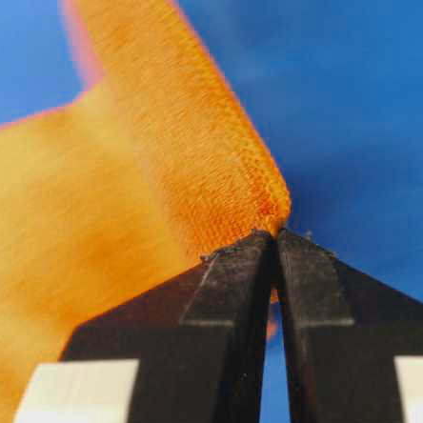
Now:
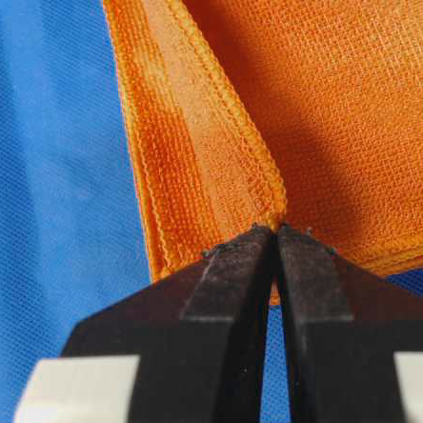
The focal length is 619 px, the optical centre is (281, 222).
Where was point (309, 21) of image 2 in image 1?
out of view
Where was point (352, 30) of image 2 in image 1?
out of view
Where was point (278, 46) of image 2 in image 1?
out of view
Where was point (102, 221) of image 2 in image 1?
out of view
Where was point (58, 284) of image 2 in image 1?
out of view
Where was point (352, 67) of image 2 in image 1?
out of view
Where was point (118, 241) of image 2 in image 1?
out of view
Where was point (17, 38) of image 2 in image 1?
out of view
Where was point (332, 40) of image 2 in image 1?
out of view
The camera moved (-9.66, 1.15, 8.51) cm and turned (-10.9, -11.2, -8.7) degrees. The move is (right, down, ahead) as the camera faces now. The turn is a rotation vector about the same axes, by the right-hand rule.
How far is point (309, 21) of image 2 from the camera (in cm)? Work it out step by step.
In image 1: out of view, so can't triangulate
Depth by eye ≈ 19.4 cm
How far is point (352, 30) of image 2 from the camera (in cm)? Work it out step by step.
In image 1: out of view, so can't triangulate
Depth by eye ≈ 19.3 cm
